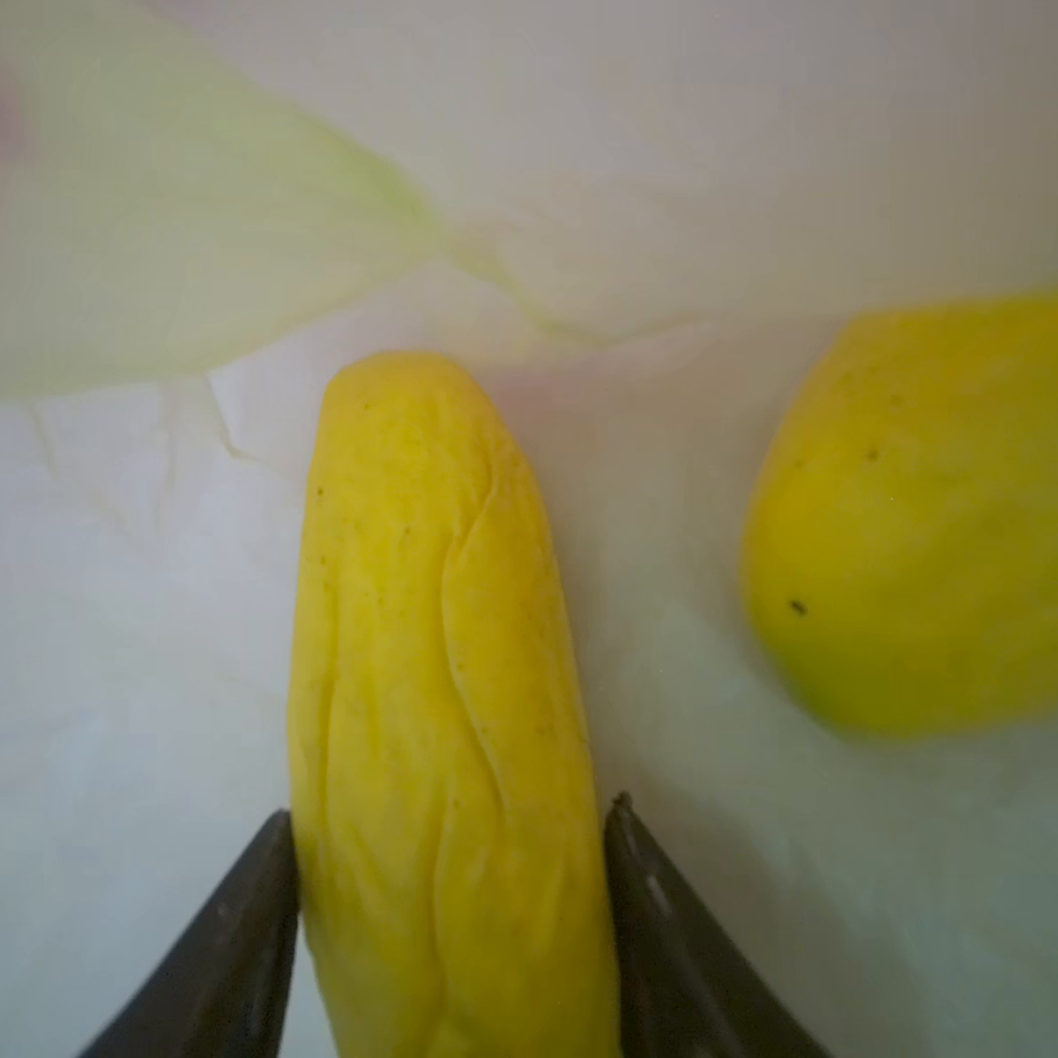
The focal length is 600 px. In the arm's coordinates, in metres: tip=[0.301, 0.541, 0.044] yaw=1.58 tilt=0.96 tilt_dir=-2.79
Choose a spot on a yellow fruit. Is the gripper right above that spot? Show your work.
Yellow fruit: at (418, 596)
Where the gripper would land: (439, 846)
Offset right in the picture ≈ 0.007 m, after correcting for the viewing angle (in raw pixels, the point is left of the landing spot)
Offset up in the picture ≈ 0.033 m
Picture right, in the arm's axes = (cos(yaw), sin(yaw)) = (cos(1.58), sin(1.58)) = (-0.009, 1.000)
Picture up, in the arm's axes = (-sin(yaw), cos(yaw)) = (-1.000, -0.009)
Move = offset right × picture right + offset up × picture up = 0.007 × (-0.009, 1.000) + 0.033 × (-1.000, -0.009) = (-0.033, 0.007) m
New position = tip + move = (0.301, 0.541) + (-0.033, 0.007) = (0.268, 0.548) m
Length of the move = √((-0.033)² + 0.007²) = 0.034 m
Lined up (within 0.02 m)? 0.034 ≥ 0.02, so no
